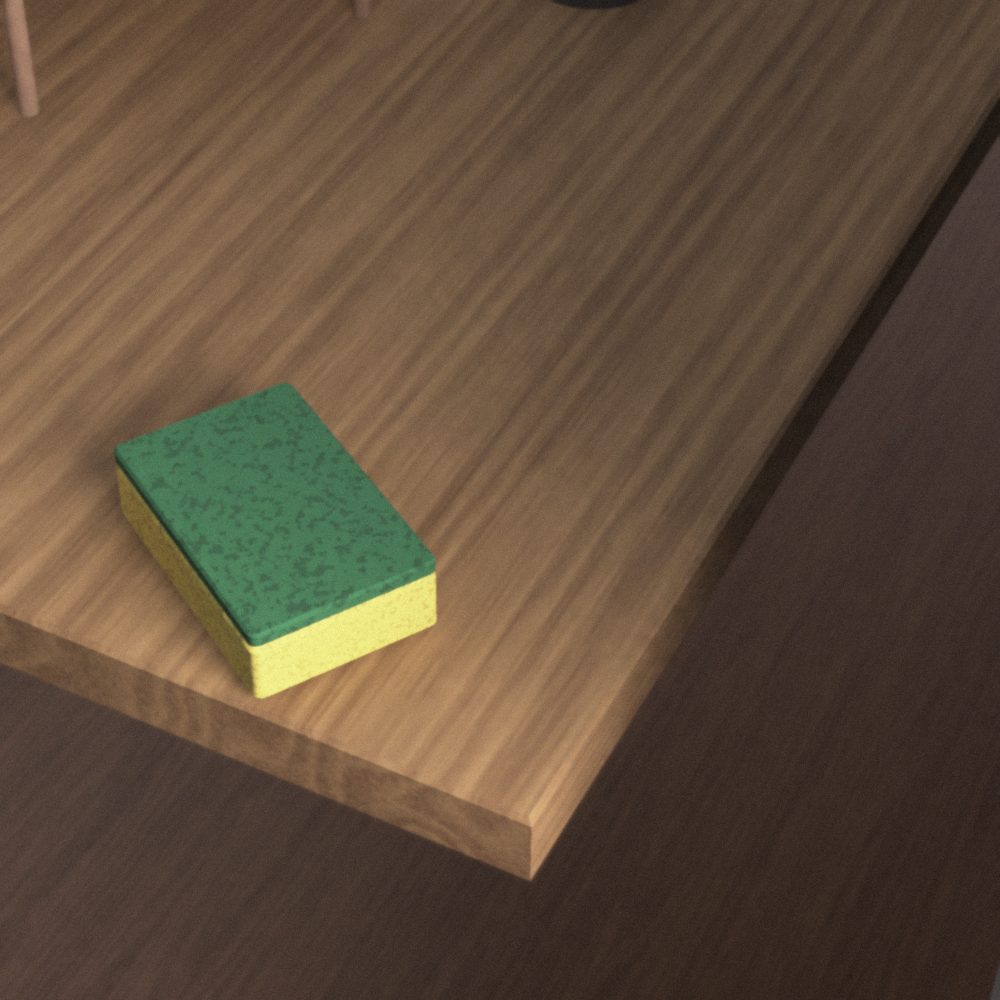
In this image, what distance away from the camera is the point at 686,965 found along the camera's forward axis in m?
1.678

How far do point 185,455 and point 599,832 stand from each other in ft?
3.306

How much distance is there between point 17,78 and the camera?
3.212ft

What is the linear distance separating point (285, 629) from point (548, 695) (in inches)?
3.36

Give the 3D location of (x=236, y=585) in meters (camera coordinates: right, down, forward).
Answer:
(-0.081, 0.026, 0.758)

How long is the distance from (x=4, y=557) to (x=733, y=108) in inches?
14.43

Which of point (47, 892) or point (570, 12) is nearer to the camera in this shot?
point (570, 12)

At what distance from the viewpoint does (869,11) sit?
1052 mm

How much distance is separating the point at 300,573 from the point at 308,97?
305 mm

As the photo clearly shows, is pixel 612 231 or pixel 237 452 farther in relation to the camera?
pixel 612 231

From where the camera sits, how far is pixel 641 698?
0.799m

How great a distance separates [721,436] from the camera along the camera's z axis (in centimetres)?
85.4

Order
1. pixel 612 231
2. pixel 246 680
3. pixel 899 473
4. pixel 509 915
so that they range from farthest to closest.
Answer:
pixel 899 473
pixel 509 915
pixel 612 231
pixel 246 680

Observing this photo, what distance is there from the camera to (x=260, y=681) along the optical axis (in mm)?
757

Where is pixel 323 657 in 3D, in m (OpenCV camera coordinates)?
(-0.055, 0.049, 0.766)

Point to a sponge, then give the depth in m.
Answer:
(276,538), 0.774 m

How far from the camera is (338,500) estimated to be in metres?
0.786

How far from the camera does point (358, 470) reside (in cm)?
79.7
